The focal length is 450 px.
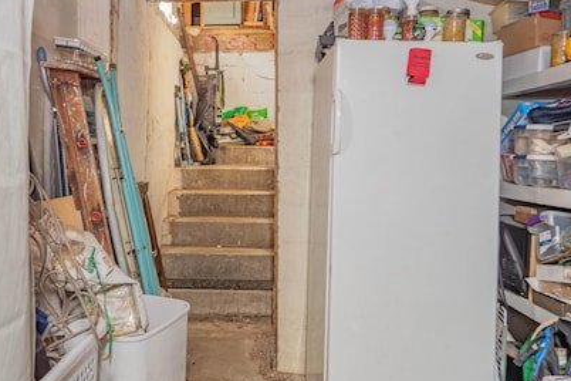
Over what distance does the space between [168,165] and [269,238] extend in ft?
3.41

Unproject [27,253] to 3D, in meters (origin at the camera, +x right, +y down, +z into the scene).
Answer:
(-0.53, 0.13, 0.87)

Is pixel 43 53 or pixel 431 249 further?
pixel 431 249

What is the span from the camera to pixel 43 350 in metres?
1.08

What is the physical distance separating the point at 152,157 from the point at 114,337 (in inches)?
78.9

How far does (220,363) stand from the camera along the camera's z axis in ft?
8.17

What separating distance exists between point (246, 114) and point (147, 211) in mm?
3030

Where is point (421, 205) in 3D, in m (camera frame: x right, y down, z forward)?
(0.53, 0.05, 1.89)

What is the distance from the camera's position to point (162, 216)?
134 inches

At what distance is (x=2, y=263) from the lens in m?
0.78

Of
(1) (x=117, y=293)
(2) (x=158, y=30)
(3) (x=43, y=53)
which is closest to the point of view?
(1) (x=117, y=293)

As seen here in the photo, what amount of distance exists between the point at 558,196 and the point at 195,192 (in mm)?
2574

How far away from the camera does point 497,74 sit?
1854 mm

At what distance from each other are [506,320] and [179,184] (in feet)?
8.70

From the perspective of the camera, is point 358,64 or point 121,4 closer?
point 358,64

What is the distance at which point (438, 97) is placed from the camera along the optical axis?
6.05 feet

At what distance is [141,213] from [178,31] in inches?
113

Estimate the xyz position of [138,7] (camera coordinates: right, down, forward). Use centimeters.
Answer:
(-93, -115, 264)

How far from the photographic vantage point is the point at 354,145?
6.01 ft

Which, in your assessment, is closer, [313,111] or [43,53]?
[43,53]

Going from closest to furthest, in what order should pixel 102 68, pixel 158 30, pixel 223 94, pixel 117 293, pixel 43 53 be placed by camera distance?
pixel 117 293 < pixel 43 53 < pixel 102 68 < pixel 158 30 < pixel 223 94

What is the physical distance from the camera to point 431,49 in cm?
181

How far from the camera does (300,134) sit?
238 cm
